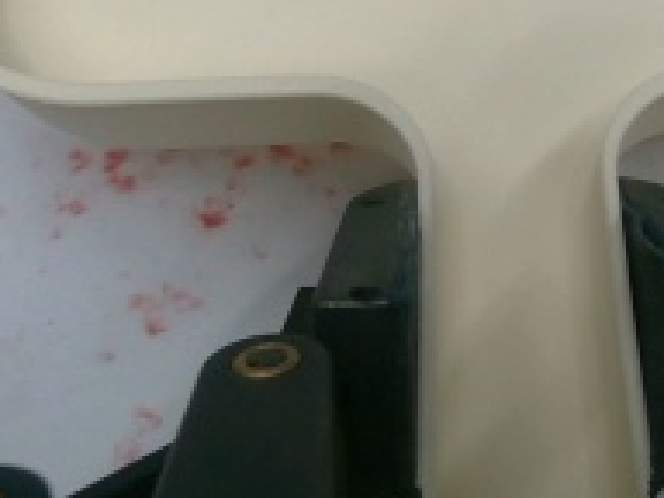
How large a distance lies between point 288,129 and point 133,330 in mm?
51

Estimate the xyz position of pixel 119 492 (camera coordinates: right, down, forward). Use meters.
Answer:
(-0.017, 0.020, 0.064)

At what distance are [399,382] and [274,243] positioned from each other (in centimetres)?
7.1

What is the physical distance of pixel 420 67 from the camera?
117 mm

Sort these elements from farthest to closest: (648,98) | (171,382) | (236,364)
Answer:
(171,382)
(648,98)
(236,364)

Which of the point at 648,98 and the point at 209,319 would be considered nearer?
the point at 648,98

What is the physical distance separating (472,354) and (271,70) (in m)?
0.056

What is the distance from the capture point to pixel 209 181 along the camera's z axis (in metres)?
0.143

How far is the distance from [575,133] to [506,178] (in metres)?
0.013

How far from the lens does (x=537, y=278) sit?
0.099 m

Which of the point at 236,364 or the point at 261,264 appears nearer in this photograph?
the point at 236,364

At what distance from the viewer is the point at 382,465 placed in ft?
0.239

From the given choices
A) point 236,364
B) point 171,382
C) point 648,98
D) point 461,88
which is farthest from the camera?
point 171,382

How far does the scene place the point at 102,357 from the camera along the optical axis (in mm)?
140

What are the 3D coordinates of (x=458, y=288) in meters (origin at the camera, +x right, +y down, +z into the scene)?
(0.017, 0.005, 0.101)

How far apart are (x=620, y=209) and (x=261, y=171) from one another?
0.072 m

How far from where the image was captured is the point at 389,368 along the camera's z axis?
0.228 ft

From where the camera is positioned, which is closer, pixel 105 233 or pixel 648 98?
pixel 648 98

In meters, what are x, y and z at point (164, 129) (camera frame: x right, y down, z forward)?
(-0.022, -0.016, 0.112)

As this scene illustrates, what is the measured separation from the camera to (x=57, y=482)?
137mm

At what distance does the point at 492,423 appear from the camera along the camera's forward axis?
0.307ft

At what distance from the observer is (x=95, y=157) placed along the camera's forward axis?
0.149m
